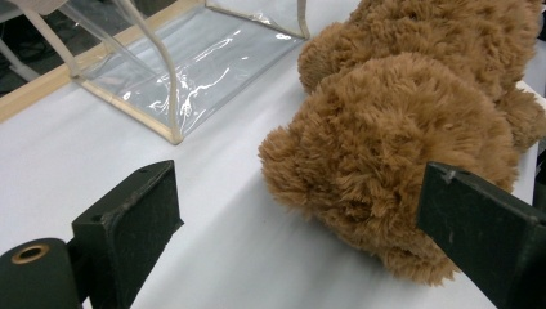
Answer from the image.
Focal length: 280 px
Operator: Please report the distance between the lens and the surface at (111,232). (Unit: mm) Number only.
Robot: 61
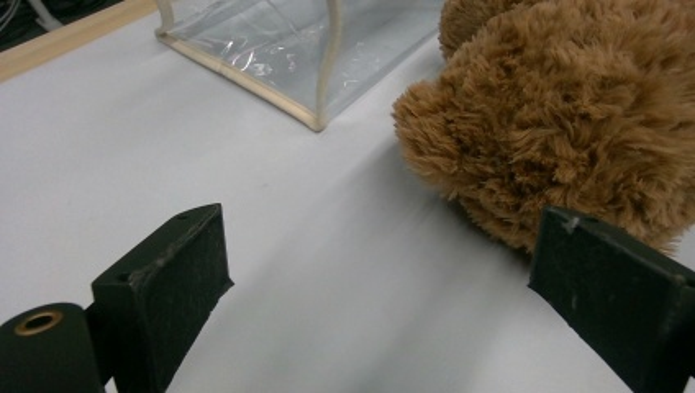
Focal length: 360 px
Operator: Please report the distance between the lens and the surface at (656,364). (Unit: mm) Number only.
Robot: 62
